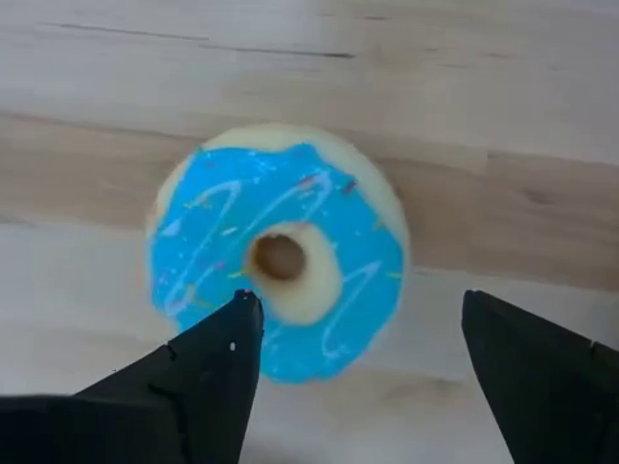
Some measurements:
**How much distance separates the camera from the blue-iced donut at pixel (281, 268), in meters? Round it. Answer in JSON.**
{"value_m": 0.14}

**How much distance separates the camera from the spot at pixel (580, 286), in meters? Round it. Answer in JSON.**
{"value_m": 0.15}

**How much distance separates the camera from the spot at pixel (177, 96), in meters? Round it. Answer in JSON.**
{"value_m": 0.14}

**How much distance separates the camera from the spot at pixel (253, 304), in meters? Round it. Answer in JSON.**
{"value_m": 0.10}

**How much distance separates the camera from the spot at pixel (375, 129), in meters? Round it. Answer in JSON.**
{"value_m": 0.14}

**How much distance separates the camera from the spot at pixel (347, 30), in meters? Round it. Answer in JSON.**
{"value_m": 0.13}

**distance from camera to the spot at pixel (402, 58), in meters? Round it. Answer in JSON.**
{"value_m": 0.13}

